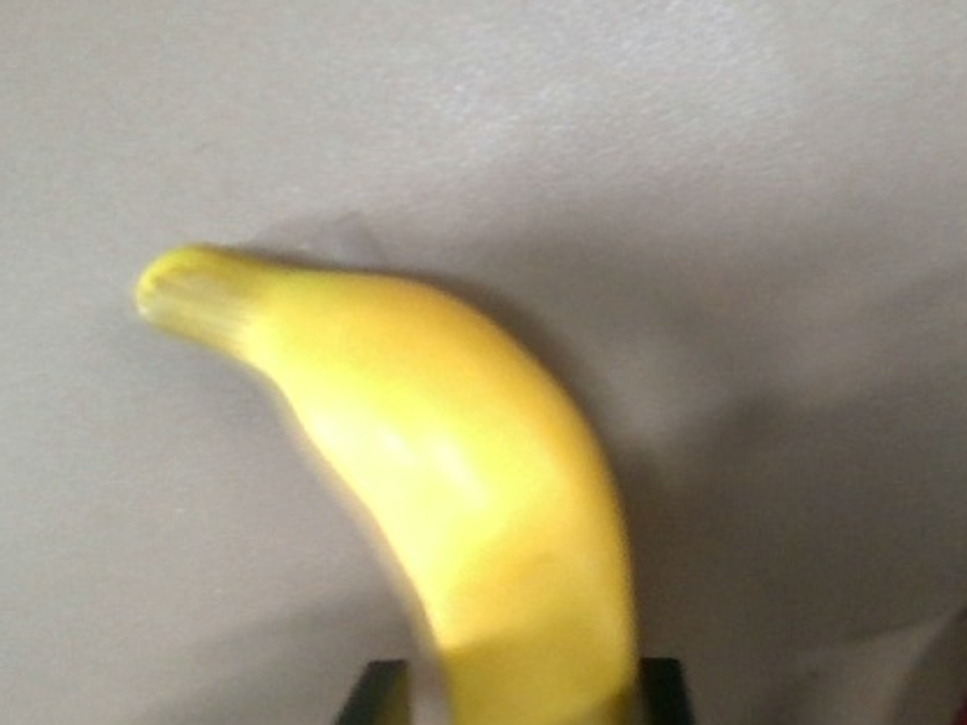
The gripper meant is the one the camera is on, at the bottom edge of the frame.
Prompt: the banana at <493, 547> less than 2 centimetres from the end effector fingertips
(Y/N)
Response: N.

